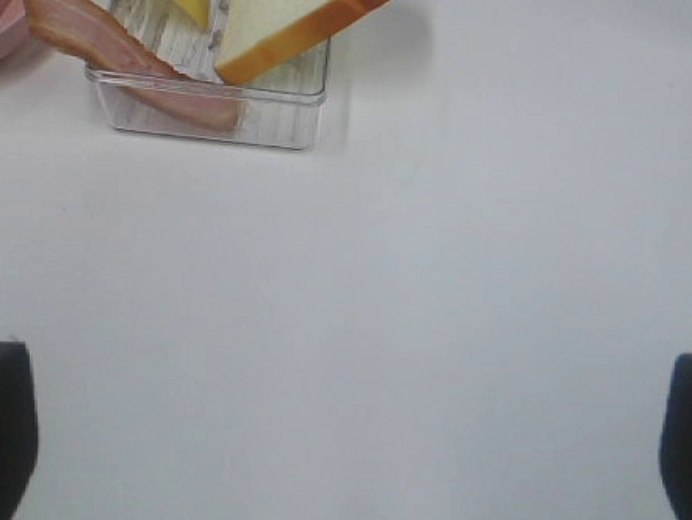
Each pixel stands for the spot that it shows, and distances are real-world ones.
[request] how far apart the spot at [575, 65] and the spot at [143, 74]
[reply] Approx. 28.2cm
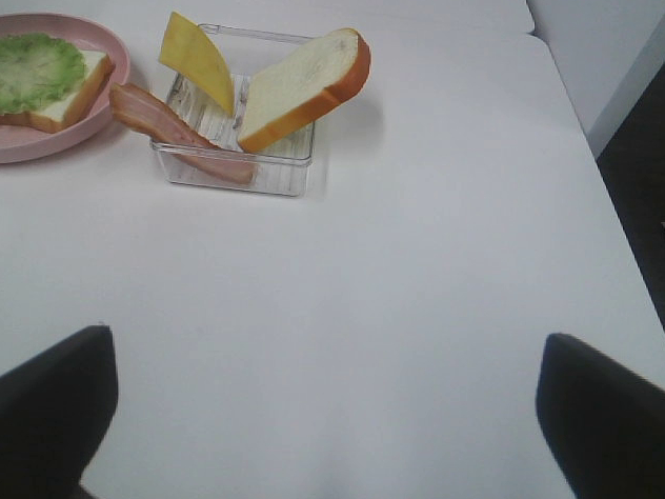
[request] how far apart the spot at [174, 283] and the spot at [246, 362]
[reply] Approx. 8.6cm
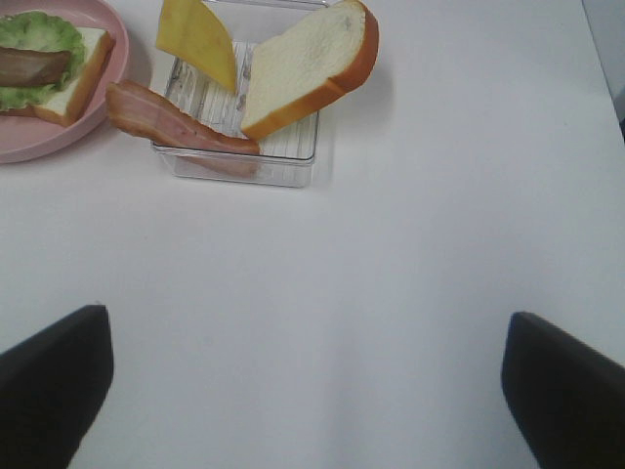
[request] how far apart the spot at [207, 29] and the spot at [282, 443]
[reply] Approx. 35.8cm
